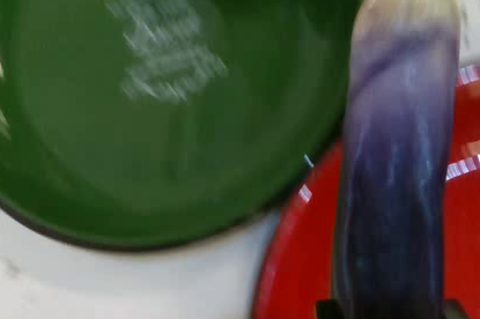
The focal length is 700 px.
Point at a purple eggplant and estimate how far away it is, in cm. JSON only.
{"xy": [389, 242], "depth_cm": 16.0}
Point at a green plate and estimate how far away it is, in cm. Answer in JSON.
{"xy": [134, 95], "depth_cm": 36.5}
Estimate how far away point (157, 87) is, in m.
0.363
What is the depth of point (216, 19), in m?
0.361
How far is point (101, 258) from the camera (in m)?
0.359
